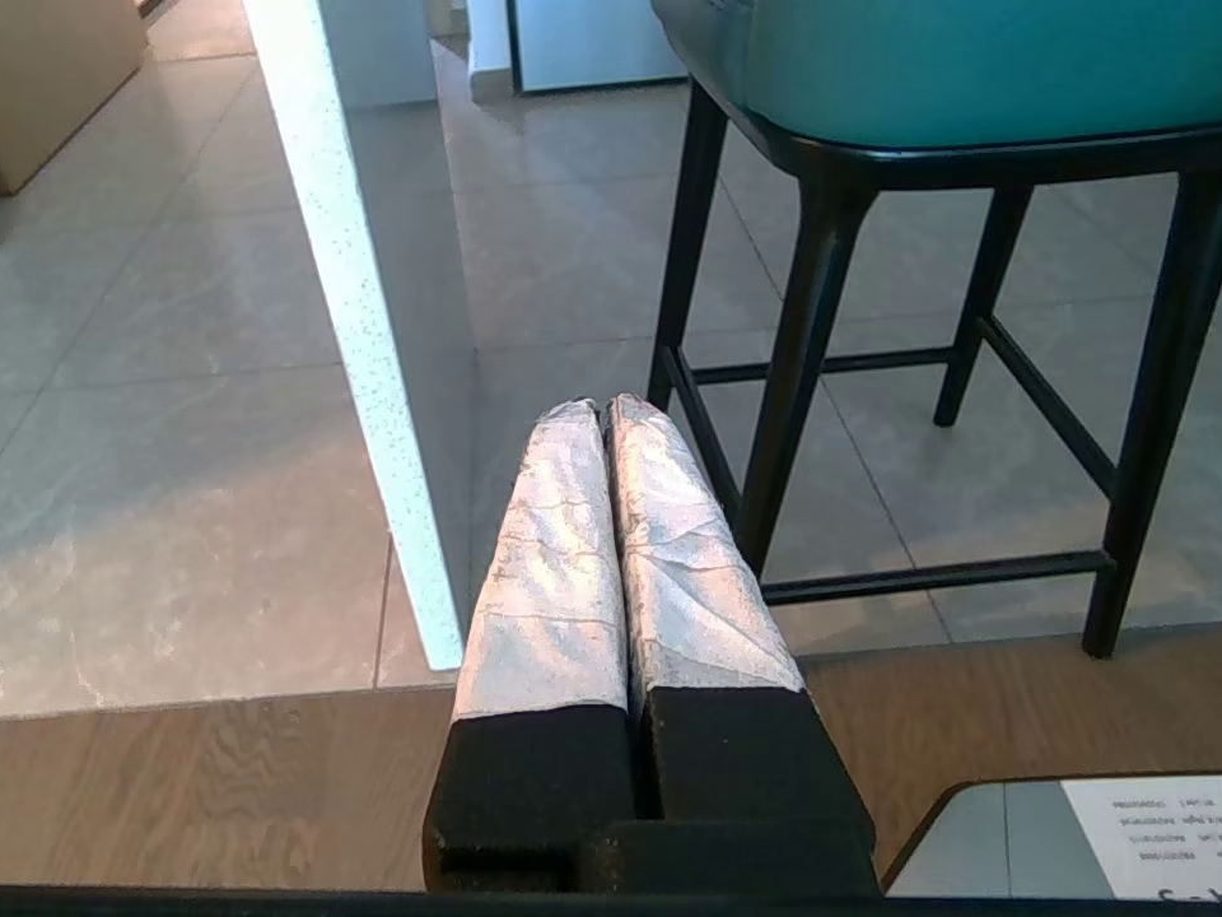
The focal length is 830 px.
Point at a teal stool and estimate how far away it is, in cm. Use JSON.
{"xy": [1008, 97], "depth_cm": 45.0}
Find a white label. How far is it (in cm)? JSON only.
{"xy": [1178, 836], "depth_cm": 49.0}
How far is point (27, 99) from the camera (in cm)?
201.8
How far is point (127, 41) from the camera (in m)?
2.558
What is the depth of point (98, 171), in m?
2.047
